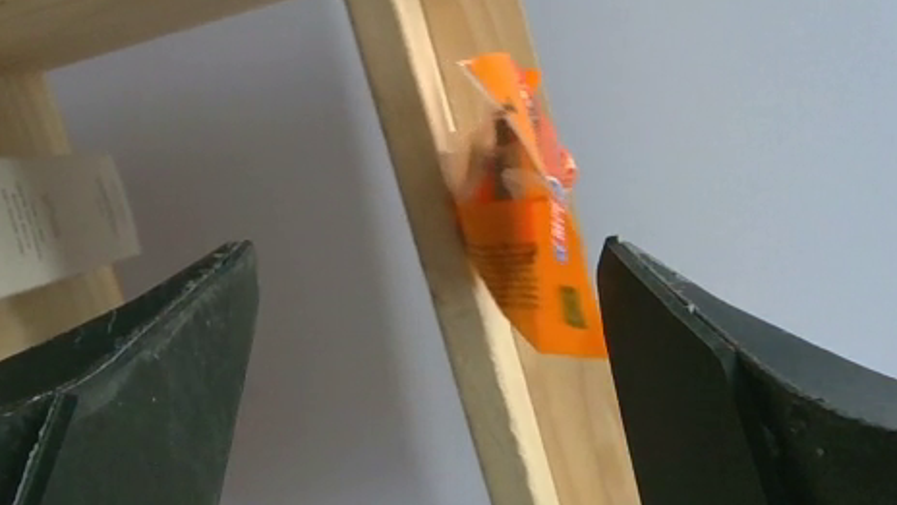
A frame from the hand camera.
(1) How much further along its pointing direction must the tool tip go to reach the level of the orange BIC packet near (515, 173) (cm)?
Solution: roughly 2.9 cm
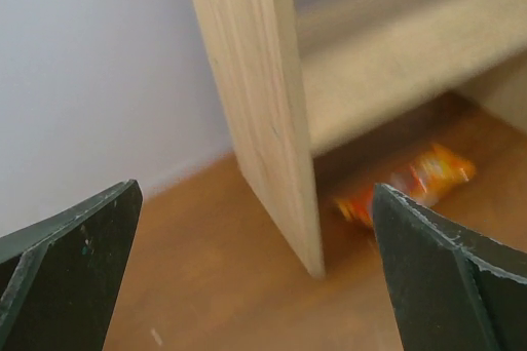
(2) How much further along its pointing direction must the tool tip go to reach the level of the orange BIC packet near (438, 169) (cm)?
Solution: roughly 22.2 cm
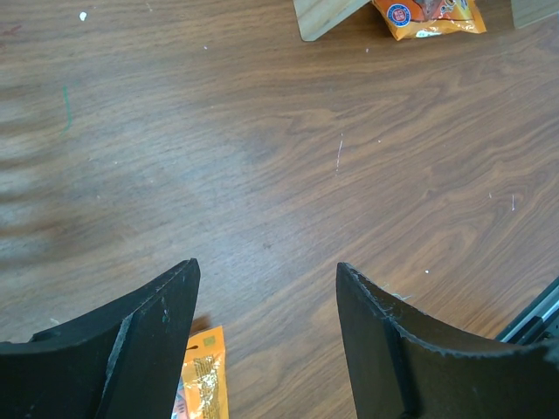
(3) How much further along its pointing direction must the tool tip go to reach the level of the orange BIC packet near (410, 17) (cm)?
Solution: roughly 30.3 cm
